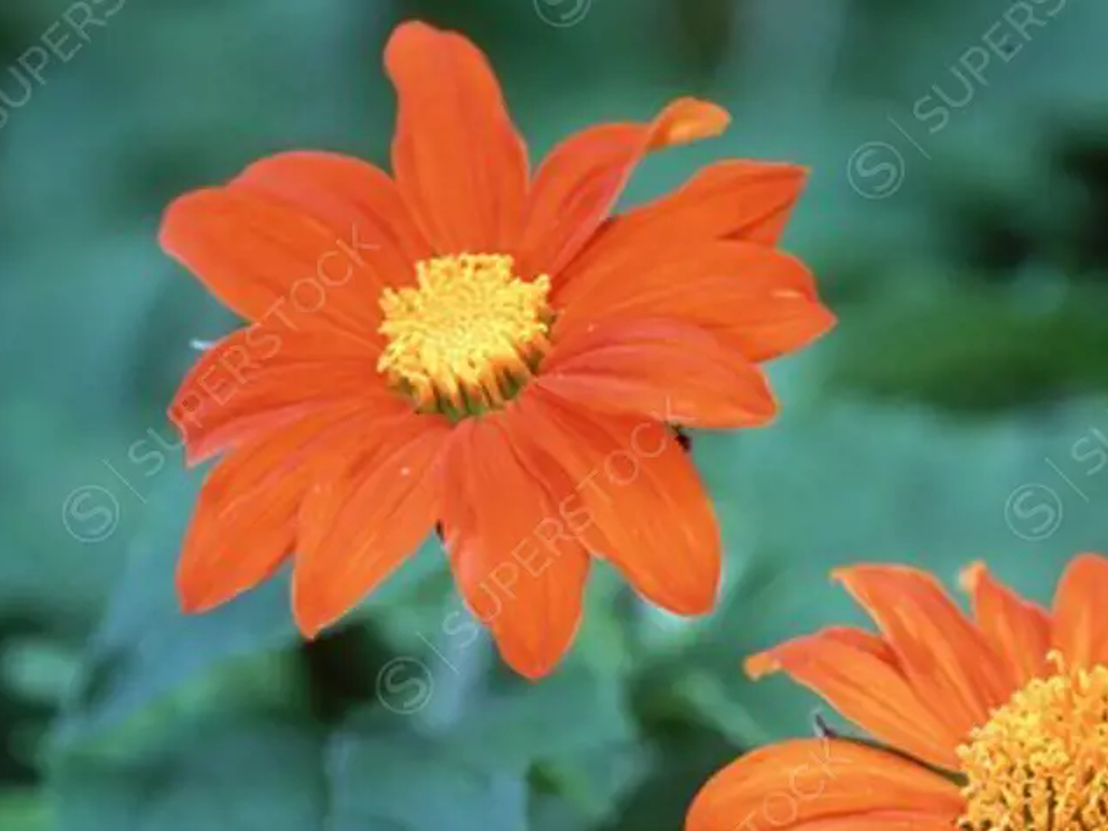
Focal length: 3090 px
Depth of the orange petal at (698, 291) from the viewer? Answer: I'd estimate 0.307 meters.
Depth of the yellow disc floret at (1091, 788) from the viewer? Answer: 0.292 meters, roughly.
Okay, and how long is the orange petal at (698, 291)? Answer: Roughly 0.027 meters.
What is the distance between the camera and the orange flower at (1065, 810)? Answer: Roughly 0.290 meters.
